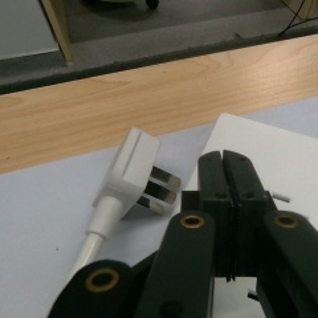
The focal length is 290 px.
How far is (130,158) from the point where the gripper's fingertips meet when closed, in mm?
42

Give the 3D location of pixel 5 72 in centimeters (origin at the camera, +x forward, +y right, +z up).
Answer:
(125.6, -62.6, 35.9)

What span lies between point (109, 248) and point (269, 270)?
9.4 cm

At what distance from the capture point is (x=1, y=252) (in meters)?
0.147

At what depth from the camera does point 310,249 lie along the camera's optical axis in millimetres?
58

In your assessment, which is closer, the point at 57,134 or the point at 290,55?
the point at 57,134

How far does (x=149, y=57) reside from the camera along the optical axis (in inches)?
50.46

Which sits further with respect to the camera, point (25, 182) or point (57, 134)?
point (57, 134)

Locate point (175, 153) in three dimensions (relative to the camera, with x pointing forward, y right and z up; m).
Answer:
(0.175, 0.011, 0.004)

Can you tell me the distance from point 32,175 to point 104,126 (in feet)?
0.222

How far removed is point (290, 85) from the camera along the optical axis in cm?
23.7

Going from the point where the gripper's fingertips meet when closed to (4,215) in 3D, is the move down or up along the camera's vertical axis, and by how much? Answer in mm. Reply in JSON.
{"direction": "down", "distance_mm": 23}

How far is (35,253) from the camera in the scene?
0.478ft

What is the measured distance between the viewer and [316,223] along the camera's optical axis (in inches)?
4.56

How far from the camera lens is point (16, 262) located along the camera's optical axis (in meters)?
0.144

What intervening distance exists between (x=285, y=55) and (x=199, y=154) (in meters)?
0.161

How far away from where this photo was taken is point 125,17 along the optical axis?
1.488 meters

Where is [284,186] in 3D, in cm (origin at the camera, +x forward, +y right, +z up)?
(12.8, 5.8, -1.3)

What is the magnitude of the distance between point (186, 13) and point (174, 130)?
1478mm

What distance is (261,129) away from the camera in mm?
149

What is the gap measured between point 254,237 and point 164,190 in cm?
7.0

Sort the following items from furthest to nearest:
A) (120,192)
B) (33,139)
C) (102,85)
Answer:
(102,85) → (33,139) → (120,192)

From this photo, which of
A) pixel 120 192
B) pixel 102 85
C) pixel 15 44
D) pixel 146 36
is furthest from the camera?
pixel 146 36

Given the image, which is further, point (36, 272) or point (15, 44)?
point (15, 44)

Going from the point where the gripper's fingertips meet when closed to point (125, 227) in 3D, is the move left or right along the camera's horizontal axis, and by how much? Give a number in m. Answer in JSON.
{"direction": "left", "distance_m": 0.040}

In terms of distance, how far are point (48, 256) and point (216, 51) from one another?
1.307 metres

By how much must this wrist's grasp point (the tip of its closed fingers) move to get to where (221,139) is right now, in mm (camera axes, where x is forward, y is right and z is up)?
(37, 10, 16)
